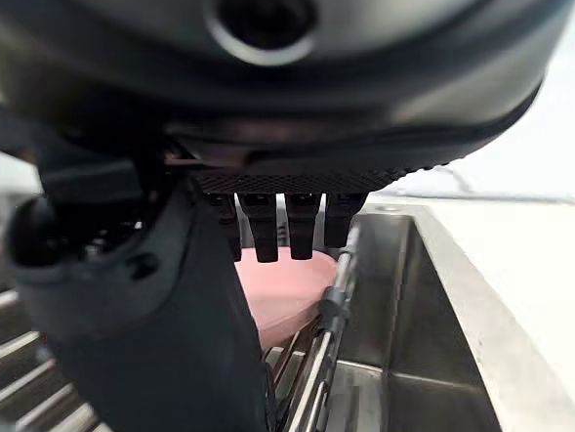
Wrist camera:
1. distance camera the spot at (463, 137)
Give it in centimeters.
6.2 cm
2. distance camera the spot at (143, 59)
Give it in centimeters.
4.3 cm
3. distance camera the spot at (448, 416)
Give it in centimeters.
11.2 cm
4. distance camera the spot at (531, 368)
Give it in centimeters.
7.9 cm
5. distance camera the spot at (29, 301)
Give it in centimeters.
4.7 cm
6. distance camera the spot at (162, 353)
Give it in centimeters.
5.5 cm
